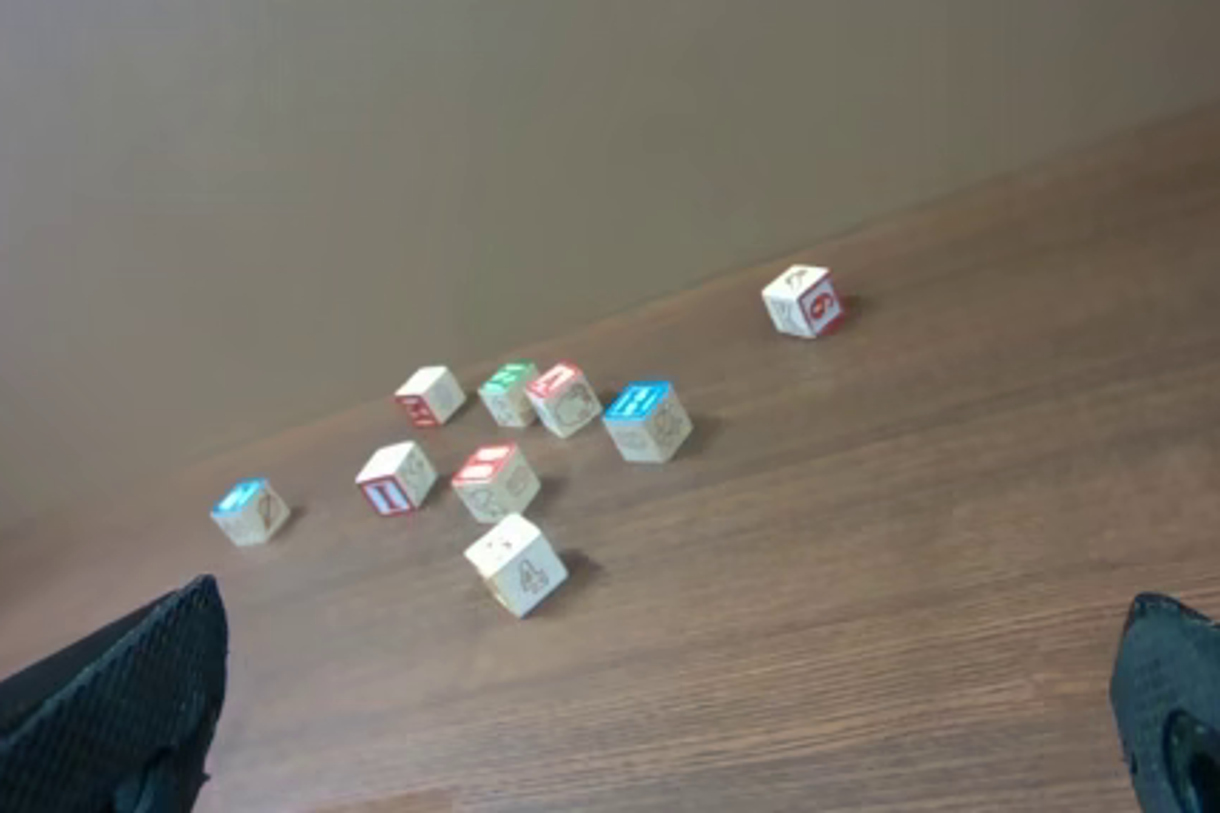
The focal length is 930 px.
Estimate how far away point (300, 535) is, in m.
0.58
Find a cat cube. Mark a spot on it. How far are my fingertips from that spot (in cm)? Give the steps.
Where the fingertips would meet: at (669, 636), depth ≈ 9.5 cm
Cat cube: at (493, 484), depth ≈ 48.4 cm
Forward = object depth - fingertip depth = 48.4 - 9.5 = 38.9 cm
Right of the fingertips ≈ -9.3 cm
Down from the fingertips ≈ 6.3 cm
Total distance = √(forward² + right² + down²) = √(38.9² + (-9.3)² + 6.3²) = 40.5 cm
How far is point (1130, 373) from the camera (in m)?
0.38
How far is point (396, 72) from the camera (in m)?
0.61
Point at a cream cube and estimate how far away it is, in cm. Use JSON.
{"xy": [254, 513], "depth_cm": 59.8}
